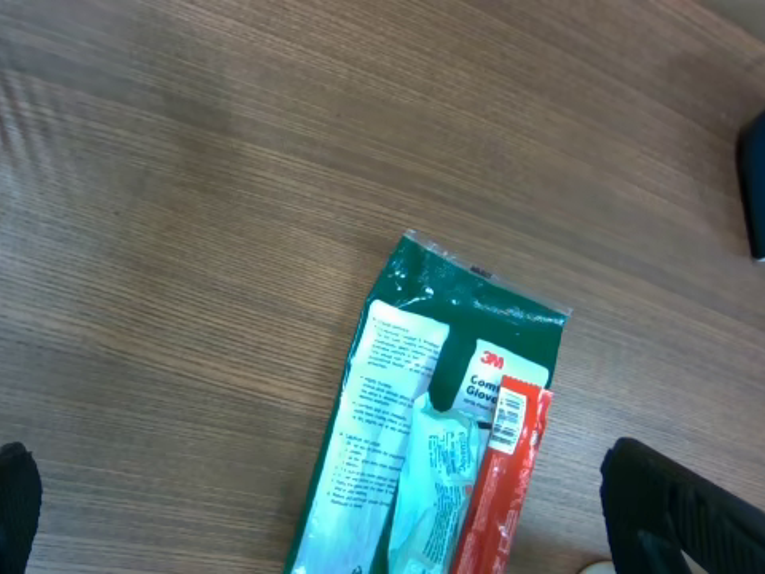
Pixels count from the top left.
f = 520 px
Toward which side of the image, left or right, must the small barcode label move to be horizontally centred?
left
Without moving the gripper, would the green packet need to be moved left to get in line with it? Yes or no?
yes
